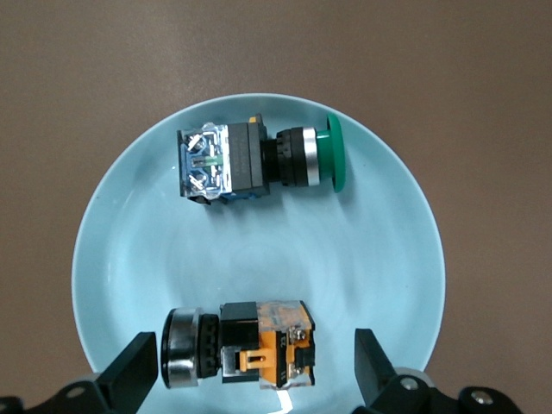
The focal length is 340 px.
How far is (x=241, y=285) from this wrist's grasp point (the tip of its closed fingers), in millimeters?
29

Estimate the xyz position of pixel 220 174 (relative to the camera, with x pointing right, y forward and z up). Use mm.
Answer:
(-27, 157, 17)

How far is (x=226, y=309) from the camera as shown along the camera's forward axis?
0.537 feet

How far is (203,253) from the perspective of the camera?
0.181 meters

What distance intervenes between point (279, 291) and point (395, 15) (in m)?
0.167

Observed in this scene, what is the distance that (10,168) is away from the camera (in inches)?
7.51

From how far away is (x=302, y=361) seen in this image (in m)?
0.147

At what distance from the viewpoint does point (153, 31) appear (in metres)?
0.192

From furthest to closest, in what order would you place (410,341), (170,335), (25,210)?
(25,210)
(410,341)
(170,335)

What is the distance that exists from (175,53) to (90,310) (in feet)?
0.485

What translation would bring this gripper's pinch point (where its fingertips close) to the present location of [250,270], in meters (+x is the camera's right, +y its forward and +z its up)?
(-0.005, 0.016, 0.030)

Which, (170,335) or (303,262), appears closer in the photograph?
(170,335)

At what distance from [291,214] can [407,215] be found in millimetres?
60

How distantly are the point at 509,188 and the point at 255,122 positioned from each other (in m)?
0.141

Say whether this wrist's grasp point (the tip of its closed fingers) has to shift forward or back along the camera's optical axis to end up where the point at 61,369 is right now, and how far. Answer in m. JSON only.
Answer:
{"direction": "forward", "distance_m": 0.019}

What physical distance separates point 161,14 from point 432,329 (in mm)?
225

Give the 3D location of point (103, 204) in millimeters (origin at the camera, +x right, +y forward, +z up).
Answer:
(-90, 172, 3)

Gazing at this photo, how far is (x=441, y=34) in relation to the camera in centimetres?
18.6

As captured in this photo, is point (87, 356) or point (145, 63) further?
point (145, 63)

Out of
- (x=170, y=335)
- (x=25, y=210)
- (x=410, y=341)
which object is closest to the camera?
(x=170, y=335)

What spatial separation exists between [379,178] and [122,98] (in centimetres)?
15.1

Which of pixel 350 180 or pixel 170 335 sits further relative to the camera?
pixel 350 180

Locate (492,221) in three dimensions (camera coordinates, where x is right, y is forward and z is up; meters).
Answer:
(0.115, 0.179, -0.006)

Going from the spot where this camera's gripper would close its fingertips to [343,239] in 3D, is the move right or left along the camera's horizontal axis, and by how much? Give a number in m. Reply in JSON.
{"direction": "right", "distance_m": 0.045}

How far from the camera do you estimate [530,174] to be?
0.589 feet

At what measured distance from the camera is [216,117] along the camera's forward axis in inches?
6.86

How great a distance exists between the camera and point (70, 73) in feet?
0.632
